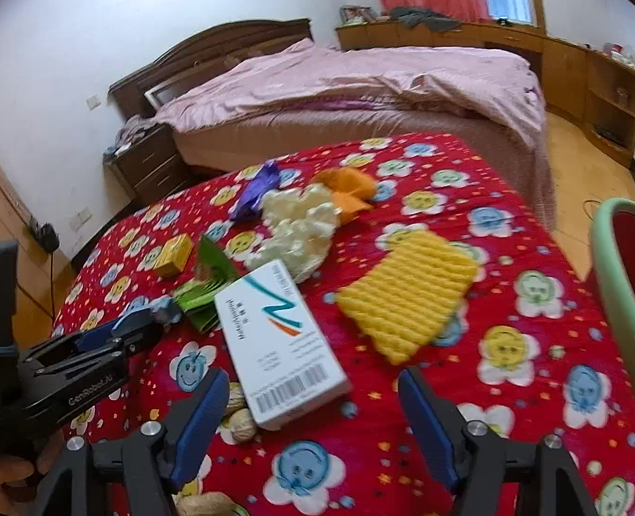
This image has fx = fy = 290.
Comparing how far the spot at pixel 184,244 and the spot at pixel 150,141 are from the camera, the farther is the spot at pixel 150,141.
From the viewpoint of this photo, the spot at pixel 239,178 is 35 cm away.
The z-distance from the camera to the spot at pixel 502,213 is 20 cm.
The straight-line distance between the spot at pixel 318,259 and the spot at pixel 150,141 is 177 cm.
